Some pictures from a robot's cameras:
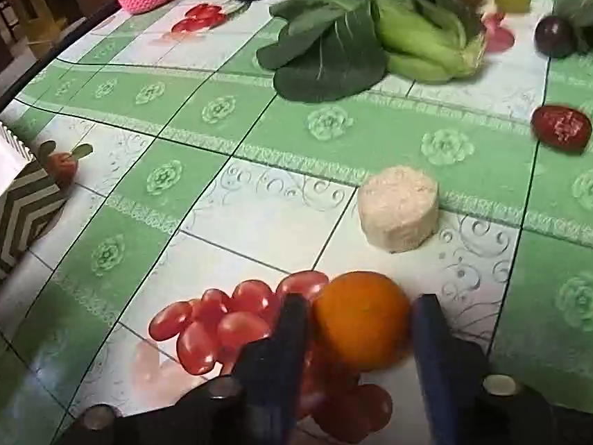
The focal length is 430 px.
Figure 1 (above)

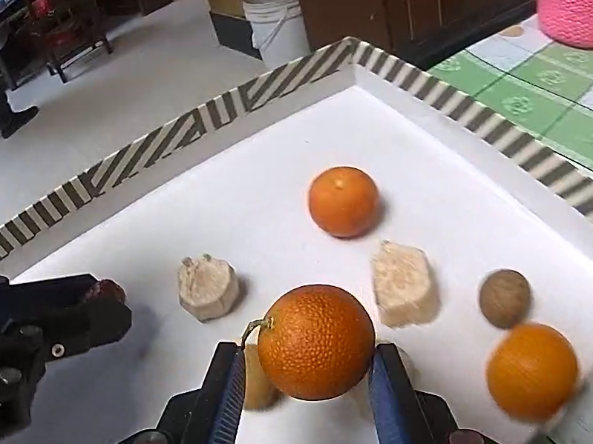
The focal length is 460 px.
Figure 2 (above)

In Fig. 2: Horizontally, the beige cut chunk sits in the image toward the right.
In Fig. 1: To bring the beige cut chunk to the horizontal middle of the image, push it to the left.
